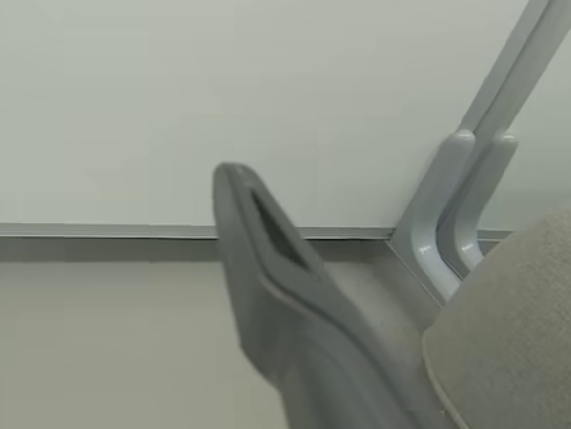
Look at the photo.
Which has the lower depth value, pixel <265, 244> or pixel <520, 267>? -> pixel <265, 244>
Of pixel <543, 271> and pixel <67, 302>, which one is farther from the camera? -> pixel <67, 302>
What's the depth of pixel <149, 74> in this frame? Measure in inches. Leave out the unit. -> 24.8
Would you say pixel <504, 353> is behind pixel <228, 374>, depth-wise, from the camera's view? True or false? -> false
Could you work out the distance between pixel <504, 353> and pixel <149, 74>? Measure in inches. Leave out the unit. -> 15.3
